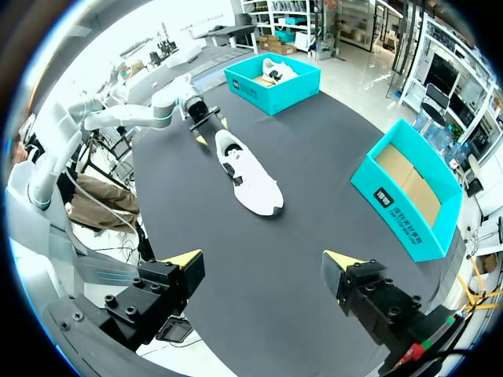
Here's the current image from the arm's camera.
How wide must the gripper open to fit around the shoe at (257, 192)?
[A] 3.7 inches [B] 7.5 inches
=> [A] 3.7 inches
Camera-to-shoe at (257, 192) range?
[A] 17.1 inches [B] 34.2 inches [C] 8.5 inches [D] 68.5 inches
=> [A] 17.1 inches
